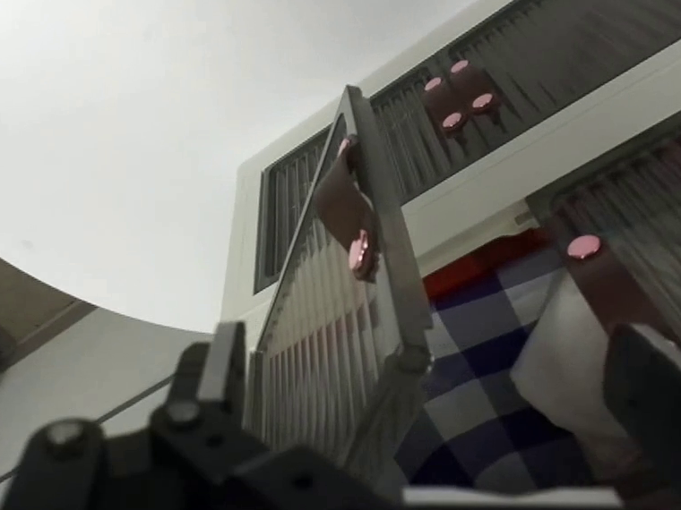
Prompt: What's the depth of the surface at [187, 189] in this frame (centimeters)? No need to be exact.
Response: Estimated at 74 centimeters.

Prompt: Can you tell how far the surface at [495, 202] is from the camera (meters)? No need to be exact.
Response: Estimated at 0.41 meters.

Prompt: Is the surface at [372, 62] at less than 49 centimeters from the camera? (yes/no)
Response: no

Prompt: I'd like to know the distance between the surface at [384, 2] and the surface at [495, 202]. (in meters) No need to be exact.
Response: I get 0.31 meters.

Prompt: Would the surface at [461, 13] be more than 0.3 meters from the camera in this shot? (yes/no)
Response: yes

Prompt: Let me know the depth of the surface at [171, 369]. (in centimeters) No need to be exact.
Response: Somewhere near 117 centimeters.

